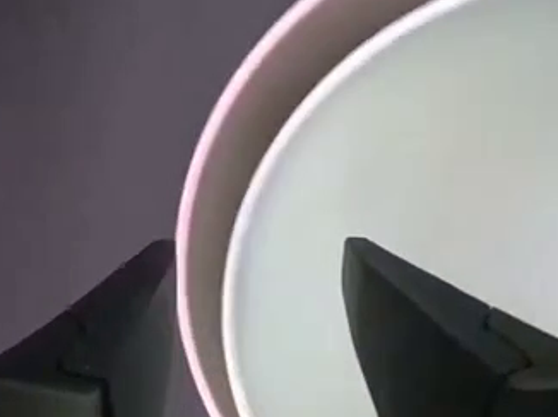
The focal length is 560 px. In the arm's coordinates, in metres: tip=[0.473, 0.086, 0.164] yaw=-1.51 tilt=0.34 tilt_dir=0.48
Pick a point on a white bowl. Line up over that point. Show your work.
White bowl: pixel (521, 142)
Spot straight below the gripper: (265, 256)
Offset right in the picture ≈ 0.055 m
Offset up in the picture ≈ 0.025 m
Picture right, in the arm's axes = (cos(yaw), sin(yaw)) = (cos(-1.51), sin(-1.51)) = (0.061, -0.998)
Picture up, in the arm's axes = (-sin(yaw), cos(yaw)) = (0.998, 0.061)
Move = offset right * picture right + offset up * picture up = 0.055 * (0.061, -0.998) + 0.025 * (0.998, 0.061) = (0.028, -0.053) m
New position = tip + move = (0.473, 0.086) + (0.028, -0.053) = (0.501, 0.033) m
Distance to move = sqrt(0.028^2 + (-0.053)^2) = 0.060 m
Lined up to begin with (within 0.02 m)? 0.060 >= 0.02, so no
